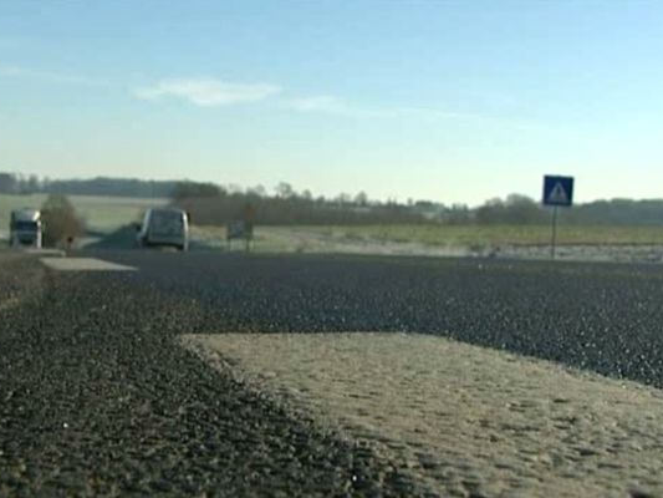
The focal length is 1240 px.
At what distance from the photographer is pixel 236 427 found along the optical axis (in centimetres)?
919

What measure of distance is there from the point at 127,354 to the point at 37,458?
5.94 meters

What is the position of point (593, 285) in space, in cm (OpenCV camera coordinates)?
(654, 91, 3092)

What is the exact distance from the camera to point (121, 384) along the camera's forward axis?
1140 centimetres

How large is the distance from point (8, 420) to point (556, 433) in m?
4.08

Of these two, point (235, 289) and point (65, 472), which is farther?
point (235, 289)

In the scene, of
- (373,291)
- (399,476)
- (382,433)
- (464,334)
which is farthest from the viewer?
(373,291)

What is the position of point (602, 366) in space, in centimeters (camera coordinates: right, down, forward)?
(293, 127, 1341)

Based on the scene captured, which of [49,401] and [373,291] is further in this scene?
[373,291]

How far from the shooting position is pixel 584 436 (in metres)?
8.85

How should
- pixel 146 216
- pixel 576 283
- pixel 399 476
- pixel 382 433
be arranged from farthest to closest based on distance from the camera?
pixel 146 216
pixel 576 283
pixel 382 433
pixel 399 476

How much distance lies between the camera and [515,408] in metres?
10.1

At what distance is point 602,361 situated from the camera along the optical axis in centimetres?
1394

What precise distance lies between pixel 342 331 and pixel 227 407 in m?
7.06

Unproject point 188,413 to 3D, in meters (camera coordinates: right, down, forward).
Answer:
(-1.13, 1.30, 9.81)

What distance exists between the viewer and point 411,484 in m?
7.24

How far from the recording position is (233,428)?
9142mm

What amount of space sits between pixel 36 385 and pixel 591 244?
68311mm

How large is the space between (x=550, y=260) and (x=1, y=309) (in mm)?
34621

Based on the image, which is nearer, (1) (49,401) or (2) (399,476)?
(2) (399,476)

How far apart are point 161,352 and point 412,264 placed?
30805 mm

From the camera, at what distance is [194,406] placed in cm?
1017

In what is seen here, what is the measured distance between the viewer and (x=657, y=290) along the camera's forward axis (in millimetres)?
29184
